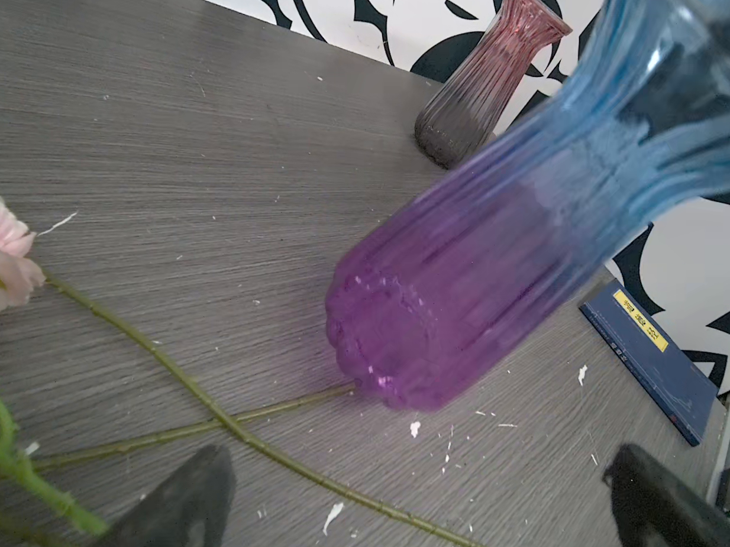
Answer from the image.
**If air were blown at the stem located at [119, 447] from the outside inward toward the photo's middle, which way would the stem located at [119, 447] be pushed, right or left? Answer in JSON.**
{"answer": "right"}

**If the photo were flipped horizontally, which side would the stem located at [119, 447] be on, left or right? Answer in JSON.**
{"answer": "right"}

